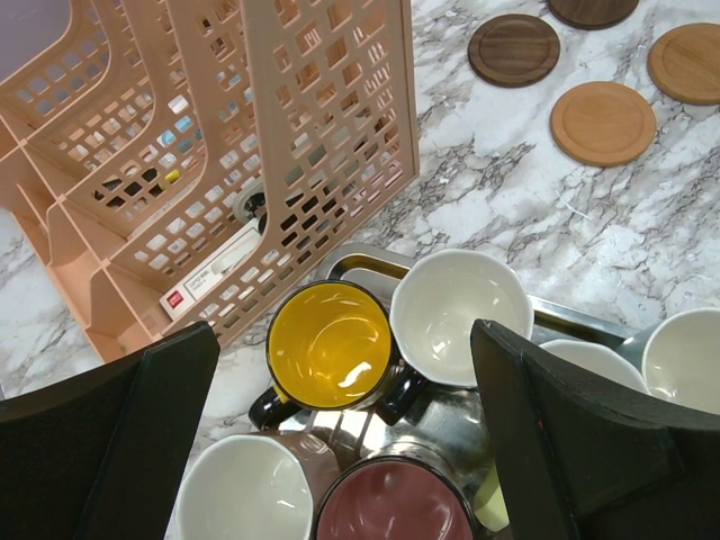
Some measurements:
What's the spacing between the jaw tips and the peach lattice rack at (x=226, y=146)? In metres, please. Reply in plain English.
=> Measured at the fingertips, my distance to the peach lattice rack at (x=226, y=146) is 0.245 m.
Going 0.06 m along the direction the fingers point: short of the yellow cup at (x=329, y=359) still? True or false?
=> true
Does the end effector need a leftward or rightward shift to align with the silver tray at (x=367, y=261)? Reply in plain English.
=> Relative to the end effector, the silver tray at (x=367, y=261) falls on the right.
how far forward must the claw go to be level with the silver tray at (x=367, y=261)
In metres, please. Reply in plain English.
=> The gripper's remaining advance to be level with the silver tray at (x=367, y=261) is 0.182 m.
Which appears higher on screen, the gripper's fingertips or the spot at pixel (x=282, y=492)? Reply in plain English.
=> The gripper's fingertips are higher in the picture.
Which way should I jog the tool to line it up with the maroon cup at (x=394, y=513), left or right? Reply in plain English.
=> To center on the maroon cup at (x=394, y=513), the arm must translate right.
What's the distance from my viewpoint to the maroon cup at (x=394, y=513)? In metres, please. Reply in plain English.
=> From where the picture was taken, the maroon cup at (x=394, y=513) is about 0.255 m away.
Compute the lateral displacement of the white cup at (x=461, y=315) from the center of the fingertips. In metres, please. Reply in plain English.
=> The lateral move that lines the hand up with the white cup at (x=461, y=315) is 0.072 m to the right.
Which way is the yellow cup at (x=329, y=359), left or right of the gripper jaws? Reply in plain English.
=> The side of the gripper that the yellow cup at (x=329, y=359) is on is the left.
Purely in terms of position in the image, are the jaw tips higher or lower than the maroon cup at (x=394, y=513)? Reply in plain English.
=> In the image, the jaw tips appear higher than the maroon cup at (x=394, y=513).
